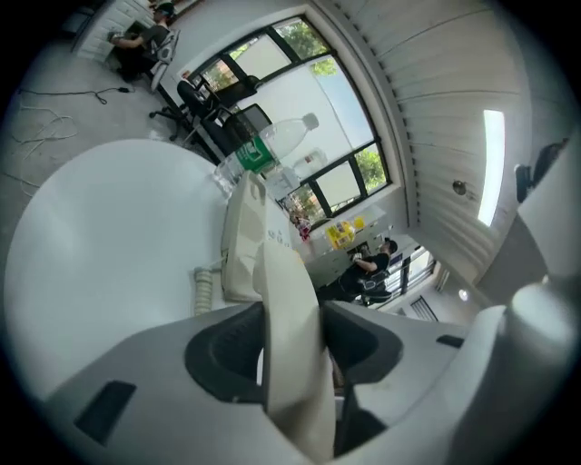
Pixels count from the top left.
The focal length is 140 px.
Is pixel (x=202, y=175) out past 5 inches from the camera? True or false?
True.

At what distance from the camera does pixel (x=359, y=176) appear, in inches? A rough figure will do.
93 inches.

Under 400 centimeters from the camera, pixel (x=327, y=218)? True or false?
True.

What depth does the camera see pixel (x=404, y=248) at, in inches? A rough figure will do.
125 inches.

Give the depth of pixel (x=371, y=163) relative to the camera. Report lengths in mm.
2294 millimeters.

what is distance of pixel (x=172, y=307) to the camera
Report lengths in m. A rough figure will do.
0.08 meters.

